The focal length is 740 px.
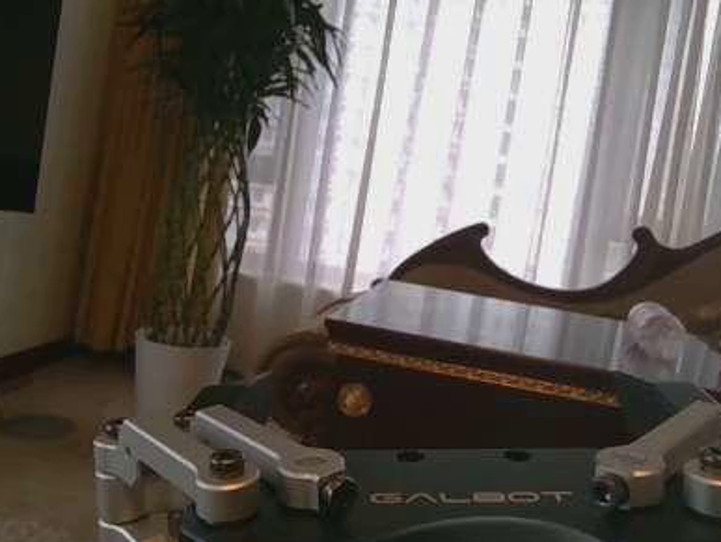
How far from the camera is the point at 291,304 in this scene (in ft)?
10.884

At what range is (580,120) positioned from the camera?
3.005 metres

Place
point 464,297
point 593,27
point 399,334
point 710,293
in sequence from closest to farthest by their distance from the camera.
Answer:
point 399,334 < point 464,297 < point 710,293 < point 593,27

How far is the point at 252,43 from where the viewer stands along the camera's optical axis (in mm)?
2404

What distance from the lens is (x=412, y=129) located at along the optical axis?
312.6 centimetres

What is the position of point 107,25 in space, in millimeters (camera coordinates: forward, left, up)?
(3096, 1066, 1040)

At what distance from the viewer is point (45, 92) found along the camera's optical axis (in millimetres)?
2429

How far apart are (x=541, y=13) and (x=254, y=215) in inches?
59.85

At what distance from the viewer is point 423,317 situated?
1051mm

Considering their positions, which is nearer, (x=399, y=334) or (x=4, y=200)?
(x=399, y=334)

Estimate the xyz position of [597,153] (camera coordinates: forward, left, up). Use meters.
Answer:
(3.010, -0.999, 0.495)

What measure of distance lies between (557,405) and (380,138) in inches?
92.95

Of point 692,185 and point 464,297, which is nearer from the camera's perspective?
point 464,297

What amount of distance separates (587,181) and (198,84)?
162.2 cm

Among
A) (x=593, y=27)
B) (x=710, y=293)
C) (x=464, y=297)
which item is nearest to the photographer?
(x=464, y=297)

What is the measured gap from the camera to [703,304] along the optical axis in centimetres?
231.4

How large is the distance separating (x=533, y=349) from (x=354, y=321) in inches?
9.39

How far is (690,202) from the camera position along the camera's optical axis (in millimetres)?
2970

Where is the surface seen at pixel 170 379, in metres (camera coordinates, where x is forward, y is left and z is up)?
(2.505, 0.624, -0.353)

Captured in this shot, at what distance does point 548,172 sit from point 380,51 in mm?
888

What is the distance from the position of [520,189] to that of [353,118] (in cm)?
78.5

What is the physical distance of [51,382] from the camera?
2988 mm
